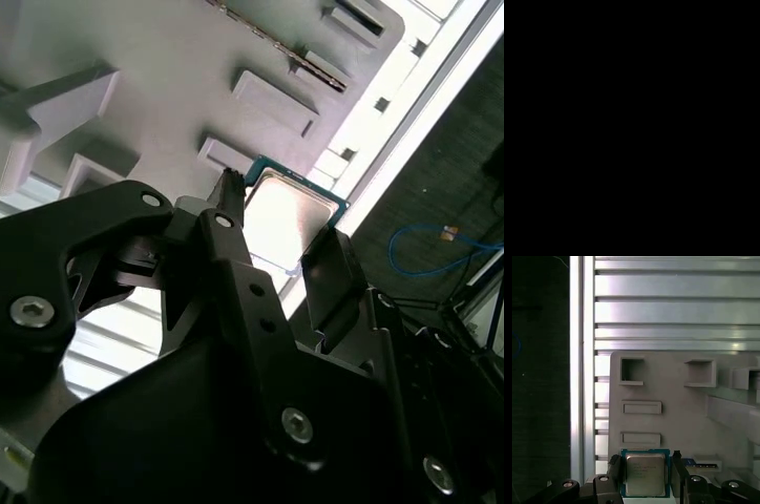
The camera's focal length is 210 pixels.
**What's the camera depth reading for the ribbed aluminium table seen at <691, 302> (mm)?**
Approximately 309 millimetres.

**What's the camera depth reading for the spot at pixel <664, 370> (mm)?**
Approximately 302 millimetres.

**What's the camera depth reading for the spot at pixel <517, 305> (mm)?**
Approximately 1145 millimetres.

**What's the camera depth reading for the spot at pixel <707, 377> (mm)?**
Approximately 277 millimetres.

